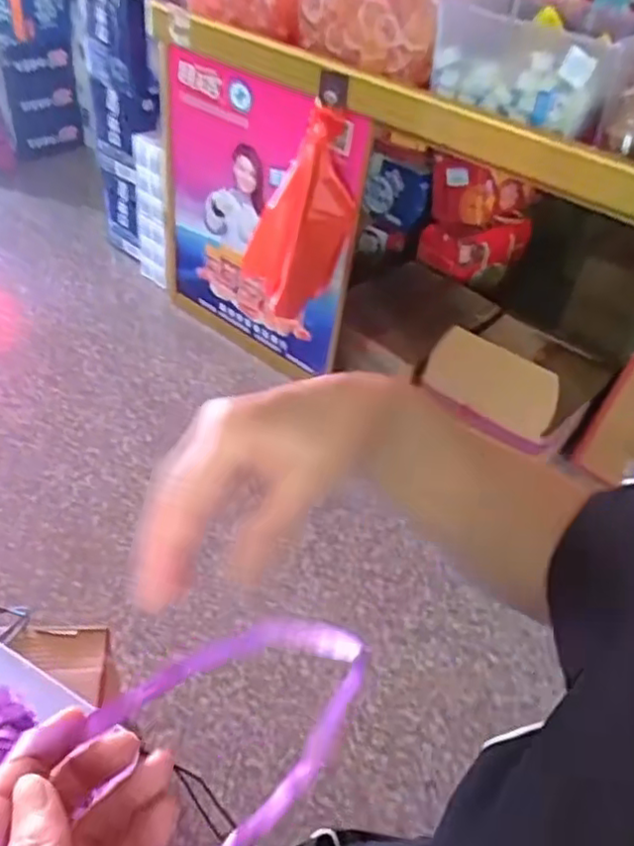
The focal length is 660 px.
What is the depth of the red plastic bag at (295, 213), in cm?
131.2
